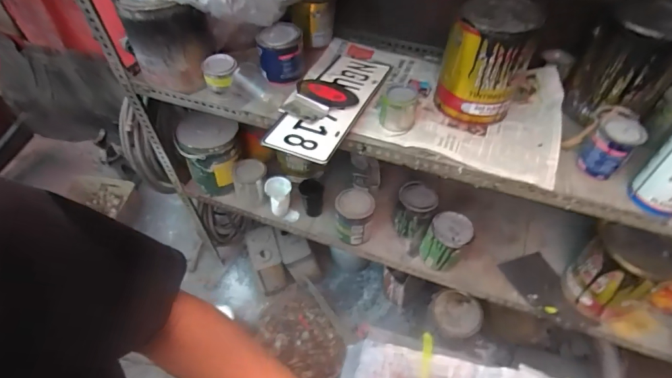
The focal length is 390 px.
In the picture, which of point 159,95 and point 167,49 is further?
point 159,95

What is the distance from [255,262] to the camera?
1329 millimetres

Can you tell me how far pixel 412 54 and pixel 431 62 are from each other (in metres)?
0.051

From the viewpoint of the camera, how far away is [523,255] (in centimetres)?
106.6

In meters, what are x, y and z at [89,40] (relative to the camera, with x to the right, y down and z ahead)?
(-1.005, -0.607, 1.580)

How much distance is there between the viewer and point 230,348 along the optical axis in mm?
449

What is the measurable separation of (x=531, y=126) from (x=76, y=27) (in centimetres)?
171.9

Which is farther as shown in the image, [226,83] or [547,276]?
[547,276]

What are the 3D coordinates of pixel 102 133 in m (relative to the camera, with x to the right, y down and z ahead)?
(-0.993, -0.237, 1.645)

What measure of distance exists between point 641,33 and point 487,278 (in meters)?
0.626

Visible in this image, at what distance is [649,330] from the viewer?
0.898 meters

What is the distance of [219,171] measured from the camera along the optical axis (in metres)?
1.097

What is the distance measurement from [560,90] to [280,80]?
1.962 feet

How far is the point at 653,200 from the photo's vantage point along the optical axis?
65.1cm

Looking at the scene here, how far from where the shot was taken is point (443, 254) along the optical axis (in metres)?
0.957

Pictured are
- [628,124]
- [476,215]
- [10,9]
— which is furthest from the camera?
[10,9]

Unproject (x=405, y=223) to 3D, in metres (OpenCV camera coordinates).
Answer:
(0.189, 0.094, 1.051)

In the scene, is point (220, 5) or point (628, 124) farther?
point (220, 5)

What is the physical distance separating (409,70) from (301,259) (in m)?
0.743

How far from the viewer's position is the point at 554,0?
82.6 cm

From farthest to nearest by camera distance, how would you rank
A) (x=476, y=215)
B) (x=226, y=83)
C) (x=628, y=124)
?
1. (x=476, y=215)
2. (x=226, y=83)
3. (x=628, y=124)

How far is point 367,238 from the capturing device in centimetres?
106.0

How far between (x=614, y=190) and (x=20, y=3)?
213.4cm
